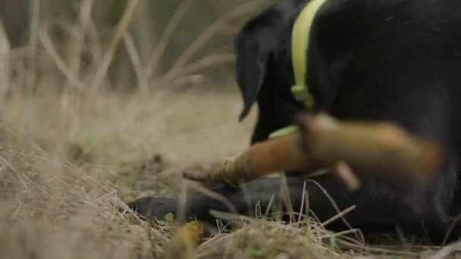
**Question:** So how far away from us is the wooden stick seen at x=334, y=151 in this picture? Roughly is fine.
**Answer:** about 117 centimeters

